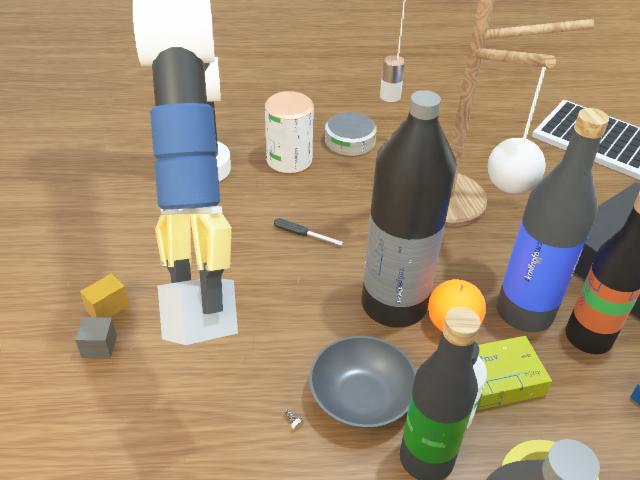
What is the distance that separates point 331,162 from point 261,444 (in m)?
0.516

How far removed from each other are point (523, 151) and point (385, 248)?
19.5 cm

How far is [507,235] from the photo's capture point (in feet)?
3.353

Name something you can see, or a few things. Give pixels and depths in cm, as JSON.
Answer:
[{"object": "battery", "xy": [392, 78], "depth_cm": 83.3}, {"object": "can", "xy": [350, 134], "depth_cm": 113.5}]

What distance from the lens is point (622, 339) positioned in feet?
2.912

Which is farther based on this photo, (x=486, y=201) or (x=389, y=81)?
(x=486, y=201)

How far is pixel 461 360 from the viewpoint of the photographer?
0.617 metres

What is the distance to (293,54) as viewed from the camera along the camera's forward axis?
4.551 feet

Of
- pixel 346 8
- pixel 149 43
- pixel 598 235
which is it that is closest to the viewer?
pixel 149 43

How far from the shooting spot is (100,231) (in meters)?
1.004

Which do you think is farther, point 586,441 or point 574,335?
point 574,335

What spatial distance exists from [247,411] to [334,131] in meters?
0.517

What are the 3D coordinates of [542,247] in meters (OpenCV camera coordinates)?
(0.253, 0.009, 0.796)

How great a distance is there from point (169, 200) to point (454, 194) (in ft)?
1.813

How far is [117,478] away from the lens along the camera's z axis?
734 millimetres

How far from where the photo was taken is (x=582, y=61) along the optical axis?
55.09 inches

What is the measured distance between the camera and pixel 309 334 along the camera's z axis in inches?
34.61

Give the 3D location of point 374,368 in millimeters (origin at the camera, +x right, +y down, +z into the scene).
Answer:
(65, 154, 836)
